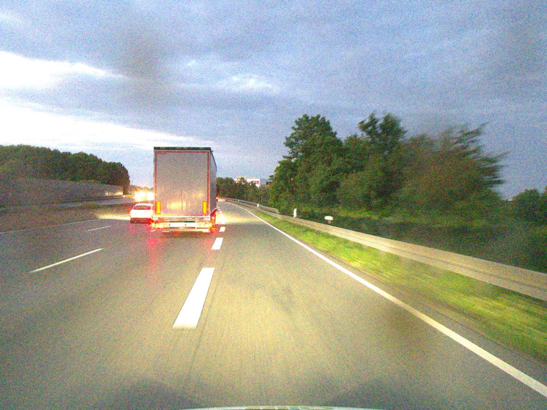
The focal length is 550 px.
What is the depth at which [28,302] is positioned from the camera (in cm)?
854

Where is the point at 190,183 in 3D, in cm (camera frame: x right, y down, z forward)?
(-354, -89, 2355)

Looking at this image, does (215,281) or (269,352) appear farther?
(215,281)

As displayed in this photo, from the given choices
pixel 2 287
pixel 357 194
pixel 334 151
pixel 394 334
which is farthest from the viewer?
pixel 334 151

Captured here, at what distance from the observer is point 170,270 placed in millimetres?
12892

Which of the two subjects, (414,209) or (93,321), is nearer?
(93,321)

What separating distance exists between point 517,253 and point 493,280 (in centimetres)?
590

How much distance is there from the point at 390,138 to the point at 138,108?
45.1ft

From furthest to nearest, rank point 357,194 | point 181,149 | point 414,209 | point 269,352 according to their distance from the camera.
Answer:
point 357,194
point 181,149
point 414,209
point 269,352

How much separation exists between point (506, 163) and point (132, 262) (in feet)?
46.1

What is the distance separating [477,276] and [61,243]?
17.1 meters

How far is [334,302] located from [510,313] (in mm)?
2609

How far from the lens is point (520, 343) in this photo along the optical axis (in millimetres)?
6066

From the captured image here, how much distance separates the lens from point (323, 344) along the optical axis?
20.2 feet

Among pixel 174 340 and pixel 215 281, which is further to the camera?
pixel 215 281

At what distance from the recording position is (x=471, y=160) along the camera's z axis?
62.8 ft

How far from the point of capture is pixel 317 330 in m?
6.78

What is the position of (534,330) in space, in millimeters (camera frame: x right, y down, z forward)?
(2983, 1370, 6402)

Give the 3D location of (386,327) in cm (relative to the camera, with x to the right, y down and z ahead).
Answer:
(141, 147, 697)

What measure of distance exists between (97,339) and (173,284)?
4271mm

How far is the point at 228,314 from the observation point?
771 centimetres

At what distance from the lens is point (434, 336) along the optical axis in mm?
6501

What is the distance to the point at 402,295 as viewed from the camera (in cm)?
942
